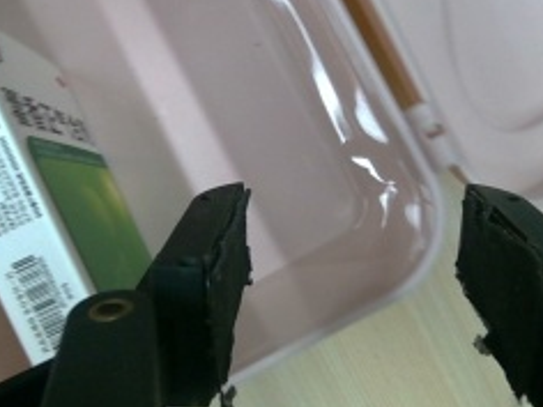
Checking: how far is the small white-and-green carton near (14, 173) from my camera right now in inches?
Roughly 7.0 in.
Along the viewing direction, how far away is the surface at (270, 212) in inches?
Roughly 10.4 in.
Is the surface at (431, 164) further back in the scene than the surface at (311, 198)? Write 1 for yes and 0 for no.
0
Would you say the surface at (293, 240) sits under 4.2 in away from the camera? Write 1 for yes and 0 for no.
0
